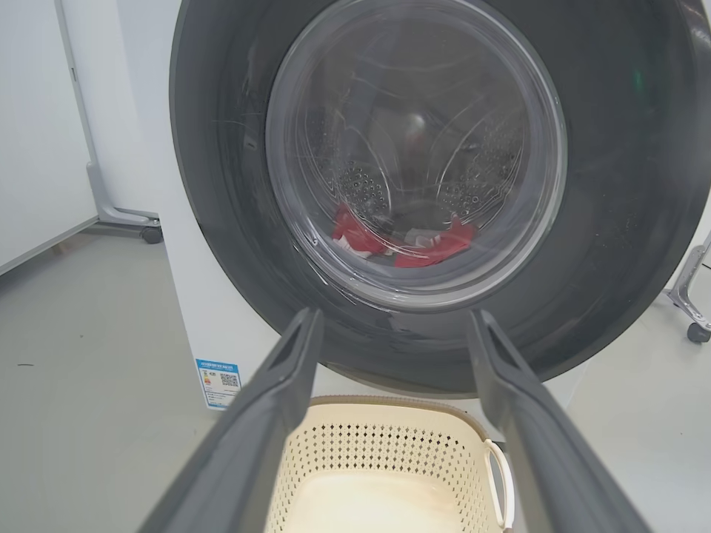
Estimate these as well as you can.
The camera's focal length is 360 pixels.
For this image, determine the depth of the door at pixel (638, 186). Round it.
29 centimetres
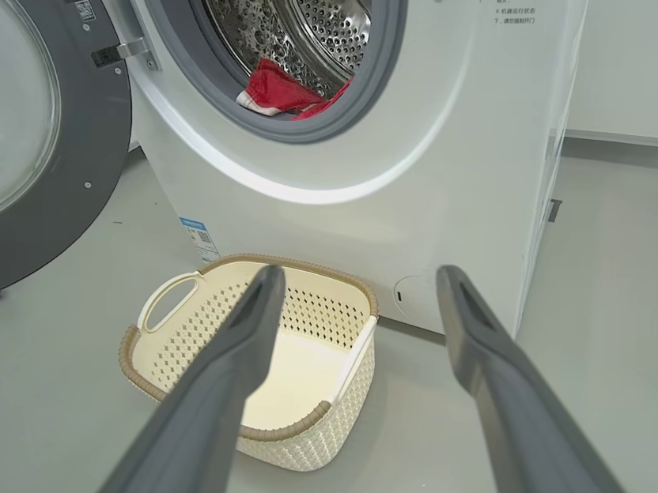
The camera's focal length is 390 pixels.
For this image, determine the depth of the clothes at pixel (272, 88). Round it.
53 centimetres
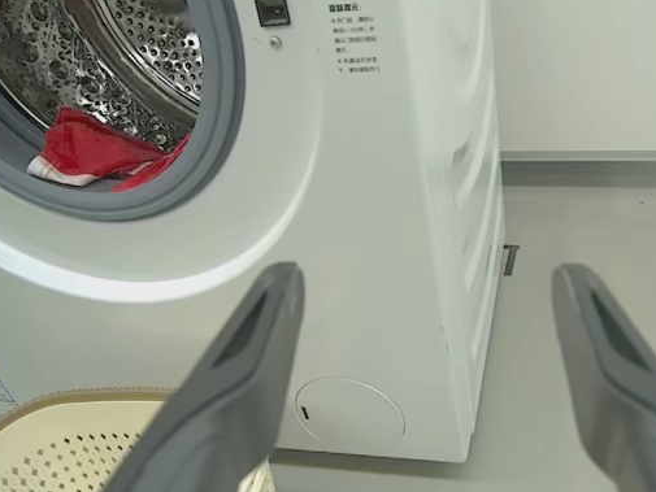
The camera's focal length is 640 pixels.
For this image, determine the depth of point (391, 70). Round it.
41 centimetres
